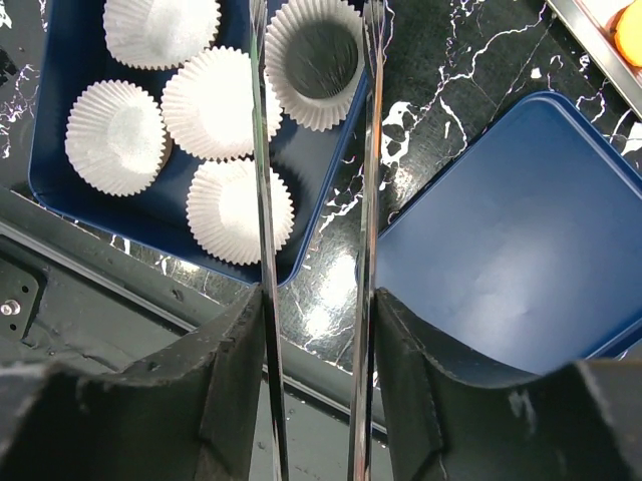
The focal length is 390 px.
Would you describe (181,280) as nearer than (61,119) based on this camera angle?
No

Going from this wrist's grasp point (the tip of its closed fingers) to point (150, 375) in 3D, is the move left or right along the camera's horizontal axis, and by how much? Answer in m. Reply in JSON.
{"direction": "left", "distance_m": 0.029}

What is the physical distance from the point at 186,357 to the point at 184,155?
0.237m

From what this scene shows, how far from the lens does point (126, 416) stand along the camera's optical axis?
4.7 cm

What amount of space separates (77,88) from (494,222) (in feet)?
0.985

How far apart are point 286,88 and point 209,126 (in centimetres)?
6.0

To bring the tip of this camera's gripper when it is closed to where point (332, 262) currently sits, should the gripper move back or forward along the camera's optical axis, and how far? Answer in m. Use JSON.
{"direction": "forward", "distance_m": 0.150}

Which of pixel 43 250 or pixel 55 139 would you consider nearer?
pixel 55 139

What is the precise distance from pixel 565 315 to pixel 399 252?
0.132 meters

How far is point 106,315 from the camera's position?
33.1 cm

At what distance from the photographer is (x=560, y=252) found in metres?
0.280

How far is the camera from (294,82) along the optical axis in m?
0.258

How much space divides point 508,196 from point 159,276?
285 mm

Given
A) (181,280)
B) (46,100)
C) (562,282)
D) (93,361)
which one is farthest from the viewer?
(93,361)

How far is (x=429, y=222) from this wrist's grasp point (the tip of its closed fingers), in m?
0.160

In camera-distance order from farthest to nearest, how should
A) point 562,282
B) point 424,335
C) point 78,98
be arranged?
point 562,282 → point 78,98 → point 424,335

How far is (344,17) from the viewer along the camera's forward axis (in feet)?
0.774

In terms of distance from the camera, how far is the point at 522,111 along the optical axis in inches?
10.22

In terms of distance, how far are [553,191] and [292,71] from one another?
0.196 m

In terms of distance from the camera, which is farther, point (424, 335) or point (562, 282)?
point (562, 282)

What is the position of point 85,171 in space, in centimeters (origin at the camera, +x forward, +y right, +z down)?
(27.8, -17.1, -5.2)

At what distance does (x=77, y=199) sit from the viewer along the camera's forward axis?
277 millimetres

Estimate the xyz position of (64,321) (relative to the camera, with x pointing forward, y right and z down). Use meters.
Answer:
(0.335, -0.224, 0.066)

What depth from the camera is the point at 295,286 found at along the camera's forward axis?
0.308 metres

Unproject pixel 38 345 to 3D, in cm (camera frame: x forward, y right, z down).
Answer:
(34.2, -25.2, 8.9)

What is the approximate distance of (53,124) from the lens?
0.823ft

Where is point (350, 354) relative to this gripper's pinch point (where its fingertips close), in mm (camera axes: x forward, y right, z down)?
(168, 22, 69)
